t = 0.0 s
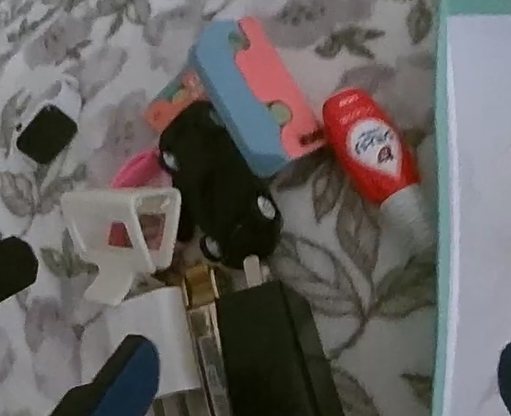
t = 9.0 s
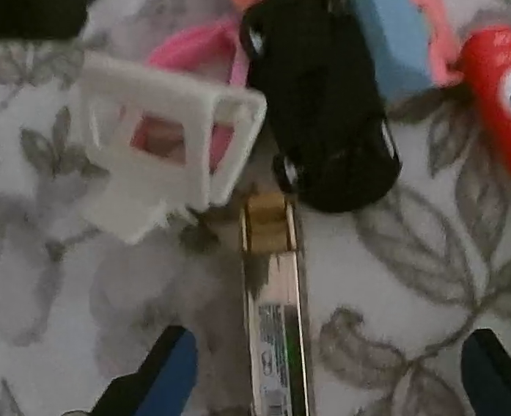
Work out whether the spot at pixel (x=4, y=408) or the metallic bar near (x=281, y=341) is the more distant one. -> The spot at pixel (x=4, y=408)
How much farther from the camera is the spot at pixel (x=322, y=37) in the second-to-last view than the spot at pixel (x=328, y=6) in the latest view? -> 9.6 cm
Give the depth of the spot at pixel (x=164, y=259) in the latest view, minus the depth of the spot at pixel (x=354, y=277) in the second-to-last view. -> -2.8 cm
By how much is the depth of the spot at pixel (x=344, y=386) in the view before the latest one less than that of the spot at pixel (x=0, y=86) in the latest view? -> 3.2 cm
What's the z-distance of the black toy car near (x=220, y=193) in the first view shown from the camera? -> About 18.5 cm
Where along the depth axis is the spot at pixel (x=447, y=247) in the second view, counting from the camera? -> About 12.8 cm
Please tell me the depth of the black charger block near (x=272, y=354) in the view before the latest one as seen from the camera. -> About 14.1 cm
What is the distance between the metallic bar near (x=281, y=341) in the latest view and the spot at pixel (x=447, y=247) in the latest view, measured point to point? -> About 5.9 cm
